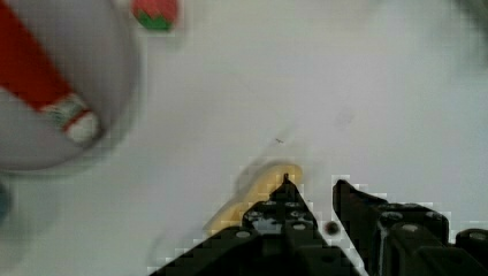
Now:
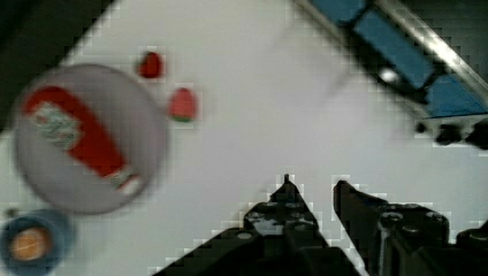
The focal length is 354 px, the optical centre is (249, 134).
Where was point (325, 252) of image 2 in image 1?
on the gripper
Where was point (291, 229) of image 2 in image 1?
on the gripper
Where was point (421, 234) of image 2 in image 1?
on the gripper
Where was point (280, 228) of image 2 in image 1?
on the gripper
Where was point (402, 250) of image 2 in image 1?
on the gripper
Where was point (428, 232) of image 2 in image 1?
on the gripper
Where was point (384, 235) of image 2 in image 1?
on the gripper
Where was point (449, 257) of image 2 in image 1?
on the gripper
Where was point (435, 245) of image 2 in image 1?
on the gripper
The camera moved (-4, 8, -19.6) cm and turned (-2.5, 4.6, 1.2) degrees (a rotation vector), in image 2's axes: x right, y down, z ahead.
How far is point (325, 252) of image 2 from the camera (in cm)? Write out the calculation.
Match in image 1: it moves with the camera, so can't triangulate
Estimated depth ~ 9.0 cm
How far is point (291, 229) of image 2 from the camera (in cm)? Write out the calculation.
Match in image 1: it moves with the camera, so can't triangulate
Estimated depth ~ 11.2 cm
